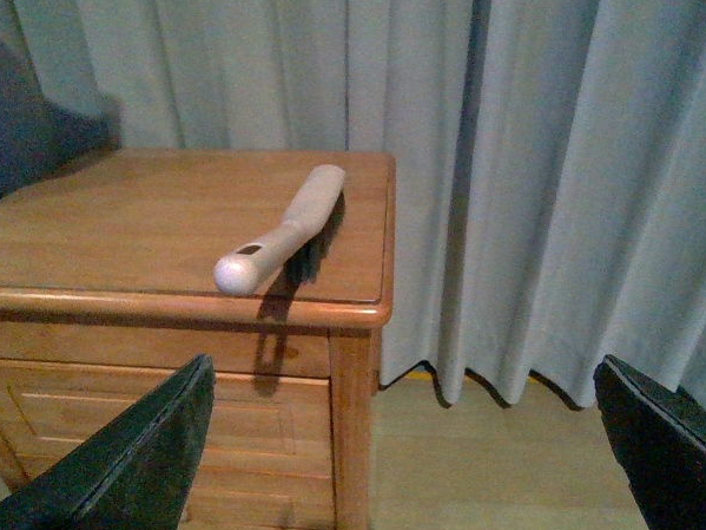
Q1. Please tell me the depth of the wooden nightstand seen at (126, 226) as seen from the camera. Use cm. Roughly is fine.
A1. 53

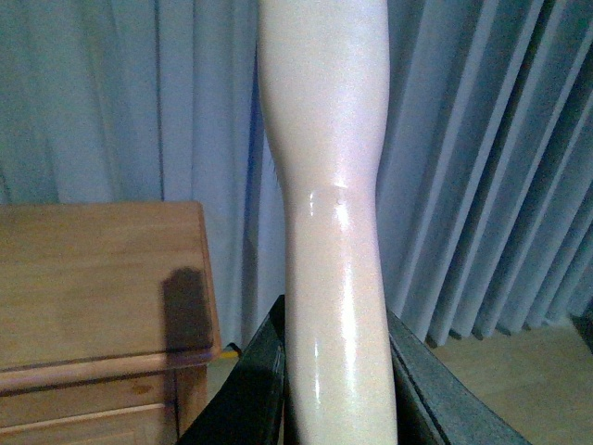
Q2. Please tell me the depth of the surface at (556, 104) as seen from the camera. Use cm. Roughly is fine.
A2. 86

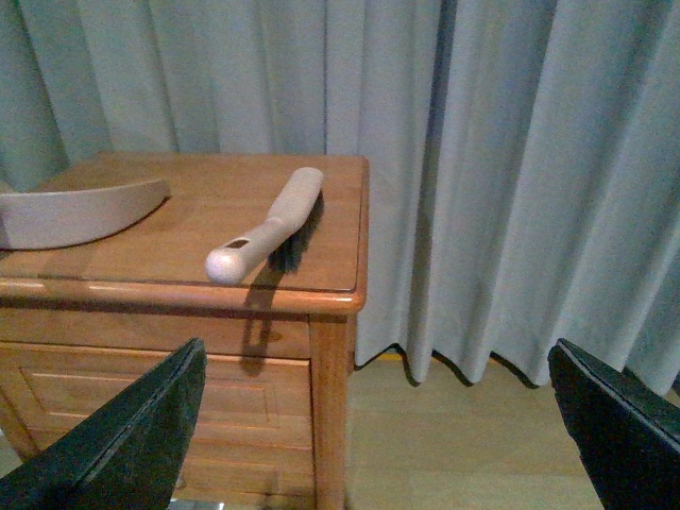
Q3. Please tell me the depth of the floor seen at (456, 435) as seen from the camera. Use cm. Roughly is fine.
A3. 89

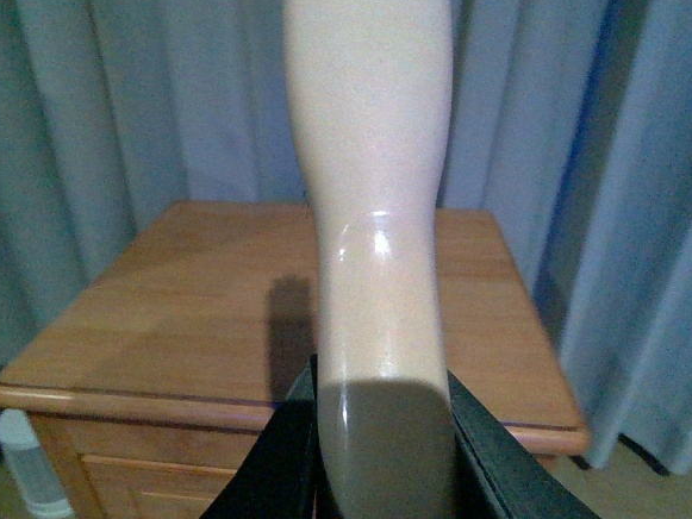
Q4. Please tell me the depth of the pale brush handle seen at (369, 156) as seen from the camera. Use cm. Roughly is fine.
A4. 9

